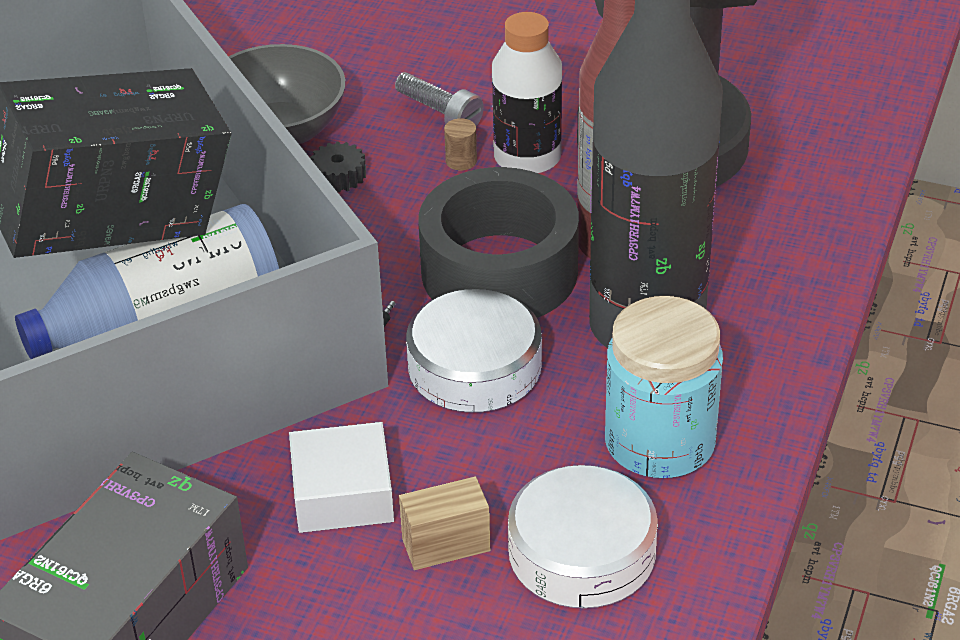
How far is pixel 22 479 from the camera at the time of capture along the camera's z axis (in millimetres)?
1139

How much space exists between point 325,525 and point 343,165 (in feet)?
1.080

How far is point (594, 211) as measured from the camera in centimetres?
121.2

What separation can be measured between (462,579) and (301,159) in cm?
28.6

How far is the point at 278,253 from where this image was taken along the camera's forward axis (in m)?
1.340

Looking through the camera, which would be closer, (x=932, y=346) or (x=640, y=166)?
(x=640, y=166)

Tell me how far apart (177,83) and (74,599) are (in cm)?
34.3

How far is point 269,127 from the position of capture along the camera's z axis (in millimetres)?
1255

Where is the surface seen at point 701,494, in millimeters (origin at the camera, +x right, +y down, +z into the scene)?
(132, 104, 1174)

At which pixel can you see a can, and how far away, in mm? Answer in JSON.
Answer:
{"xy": [474, 350], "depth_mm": 1219}

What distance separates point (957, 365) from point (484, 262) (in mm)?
1351

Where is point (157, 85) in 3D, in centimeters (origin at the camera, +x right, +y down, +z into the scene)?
(-19.8, -14.4, 120.9)

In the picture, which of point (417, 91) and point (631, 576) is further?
point (417, 91)

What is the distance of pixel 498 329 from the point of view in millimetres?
1233

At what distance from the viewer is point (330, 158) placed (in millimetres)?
1397

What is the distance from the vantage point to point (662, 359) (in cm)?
112.2

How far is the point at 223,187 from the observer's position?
139.5 centimetres

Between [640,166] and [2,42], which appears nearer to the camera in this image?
[640,166]
